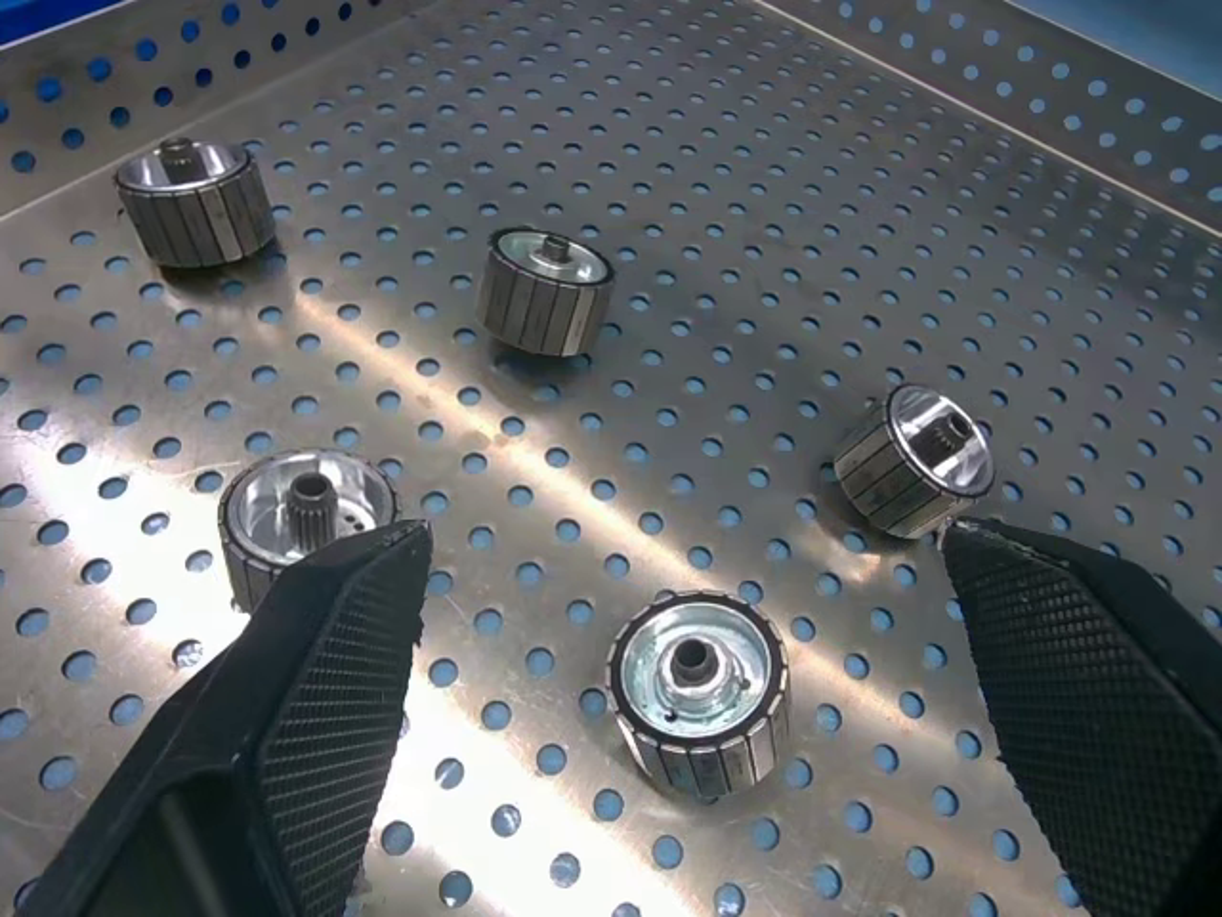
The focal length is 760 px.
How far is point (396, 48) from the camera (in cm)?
30.7
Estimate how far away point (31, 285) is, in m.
0.22
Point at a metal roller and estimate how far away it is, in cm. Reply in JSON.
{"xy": [193, 195], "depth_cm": 20.9}
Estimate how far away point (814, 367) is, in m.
0.25
